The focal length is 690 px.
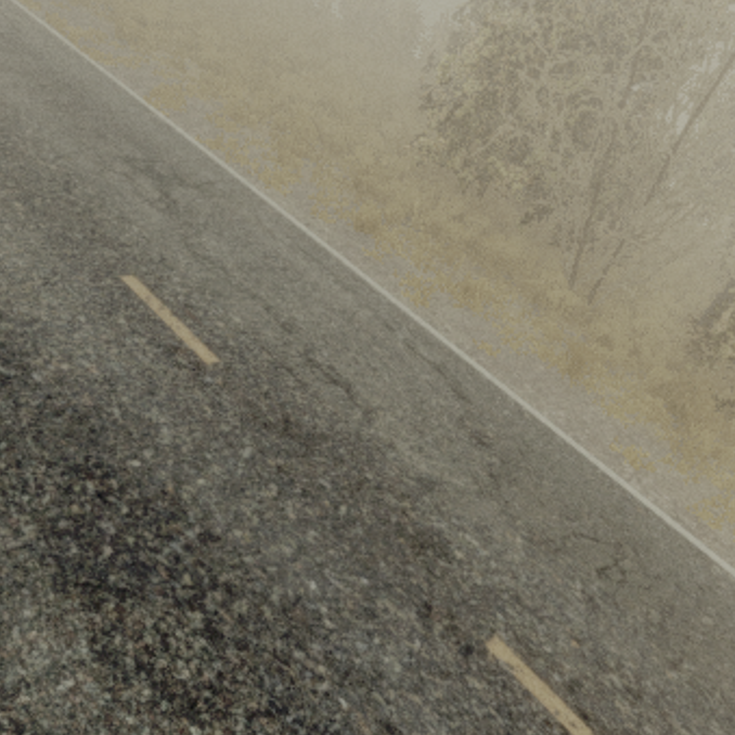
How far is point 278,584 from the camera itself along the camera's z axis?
212 inches

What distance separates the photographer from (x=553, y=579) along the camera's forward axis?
252 inches

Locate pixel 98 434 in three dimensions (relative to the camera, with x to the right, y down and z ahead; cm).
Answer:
(-238, 64, 618)

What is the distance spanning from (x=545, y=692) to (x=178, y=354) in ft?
16.2

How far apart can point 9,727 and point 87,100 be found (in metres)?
11.2

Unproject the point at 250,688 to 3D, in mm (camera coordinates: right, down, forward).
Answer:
(-823, 2265, 4578)

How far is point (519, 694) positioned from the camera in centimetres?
516

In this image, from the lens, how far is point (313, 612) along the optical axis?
5247mm

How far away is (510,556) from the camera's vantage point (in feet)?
21.3

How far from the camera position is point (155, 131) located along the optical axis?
12.7 meters

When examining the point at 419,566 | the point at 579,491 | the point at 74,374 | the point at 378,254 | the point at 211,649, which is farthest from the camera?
the point at 378,254

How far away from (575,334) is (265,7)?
1697cm

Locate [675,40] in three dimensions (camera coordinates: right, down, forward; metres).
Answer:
(4.90, -5.04, 11.96)

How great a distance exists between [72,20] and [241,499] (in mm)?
15042

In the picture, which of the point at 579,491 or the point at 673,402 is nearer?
the point at 579,491

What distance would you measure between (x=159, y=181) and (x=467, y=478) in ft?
22.2

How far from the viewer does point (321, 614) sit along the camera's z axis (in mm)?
5254

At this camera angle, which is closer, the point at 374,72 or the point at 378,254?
the point at 378,254

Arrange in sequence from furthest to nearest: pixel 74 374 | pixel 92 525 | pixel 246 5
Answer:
pixel 246 5 > pixel 74 374 > pixel 92 525

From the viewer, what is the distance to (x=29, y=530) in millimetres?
5169

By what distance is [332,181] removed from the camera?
556 inches

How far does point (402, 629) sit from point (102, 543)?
2455 mm

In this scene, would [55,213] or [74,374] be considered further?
[55,213]
